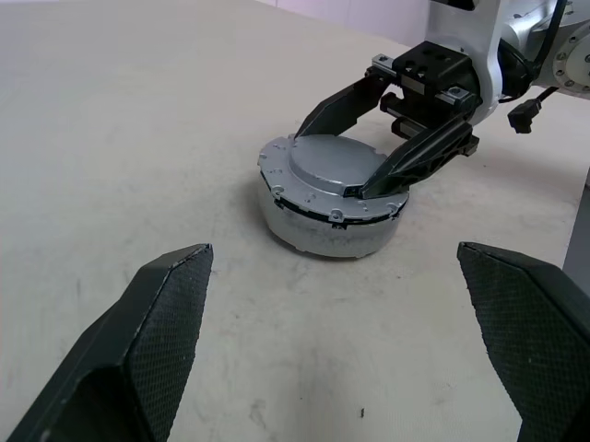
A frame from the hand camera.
- Give me the range from the camera to the surface at x=455, y=26. In cm, please. No need to be exact.
- About 21 cm
- Give me the range from the camera to the surface at x=393, y=335. In cm, please. No need to be exact.
- About 18 cm
- Give me the range from the camera to the surface at x=180, y=325. In cm, please. No need to be exact.
- About 8 cm
- Give me the range from the camera to the surface at x=456, y=389. In cm, please. No need to be exact.
- About 17 cm
- Give me the range from the camera to the surface at x=165, y=351. In cm, please. No need to be exact.
- About 7 cm
- Give me the range from the camera to the surface at x=489, y=14. In cm, please. No need to be exact.
- About 19 cm
